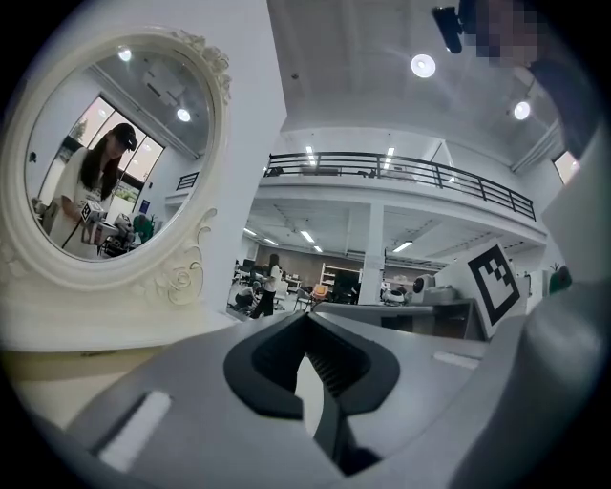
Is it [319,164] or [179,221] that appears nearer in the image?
[179,221]

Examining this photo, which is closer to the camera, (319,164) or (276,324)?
(276,324)

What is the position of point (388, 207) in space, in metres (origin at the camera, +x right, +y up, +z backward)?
(1.488, 0.636, -2.332)

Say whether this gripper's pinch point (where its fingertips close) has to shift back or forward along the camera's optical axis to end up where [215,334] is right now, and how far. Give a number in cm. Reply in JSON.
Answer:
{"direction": "back", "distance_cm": 4.7}

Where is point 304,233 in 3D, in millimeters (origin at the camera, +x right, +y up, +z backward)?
(-24, 308, -4537)

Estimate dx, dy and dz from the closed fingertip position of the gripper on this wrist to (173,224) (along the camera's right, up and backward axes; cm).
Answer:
(-34.5, 10.0, -18.3)

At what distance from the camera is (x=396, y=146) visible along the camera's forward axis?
3.383m

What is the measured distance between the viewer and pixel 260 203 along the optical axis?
3.296 metres

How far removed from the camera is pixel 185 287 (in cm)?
33.3

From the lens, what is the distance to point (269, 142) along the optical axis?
70.1 cm

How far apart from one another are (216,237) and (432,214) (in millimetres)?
3191

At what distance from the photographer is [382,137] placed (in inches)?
133.06

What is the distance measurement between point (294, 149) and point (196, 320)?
5.272 meters

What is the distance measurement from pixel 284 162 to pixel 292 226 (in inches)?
73.94

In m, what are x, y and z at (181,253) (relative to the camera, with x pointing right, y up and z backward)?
(-0.336, -0.028, -0.325)

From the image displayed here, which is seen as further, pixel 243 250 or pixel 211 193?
pixel 243 250

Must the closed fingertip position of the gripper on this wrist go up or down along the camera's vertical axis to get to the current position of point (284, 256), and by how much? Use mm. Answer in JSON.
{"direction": "down", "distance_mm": 445}

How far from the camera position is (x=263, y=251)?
5.265 m

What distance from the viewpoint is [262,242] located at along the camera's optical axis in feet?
16.952

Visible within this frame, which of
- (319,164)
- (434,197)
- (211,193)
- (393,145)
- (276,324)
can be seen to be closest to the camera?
(276,324)

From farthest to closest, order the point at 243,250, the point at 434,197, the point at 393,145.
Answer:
the point at 243,250 > the point at 393,145 > the point at 434,197

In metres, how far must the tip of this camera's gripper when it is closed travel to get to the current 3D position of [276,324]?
0.038

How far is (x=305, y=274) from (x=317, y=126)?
4.798 meters

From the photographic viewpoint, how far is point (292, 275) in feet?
17.599

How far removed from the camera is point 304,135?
4.034 meters

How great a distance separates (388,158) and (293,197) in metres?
2.284

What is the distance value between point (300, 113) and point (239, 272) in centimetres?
515.0
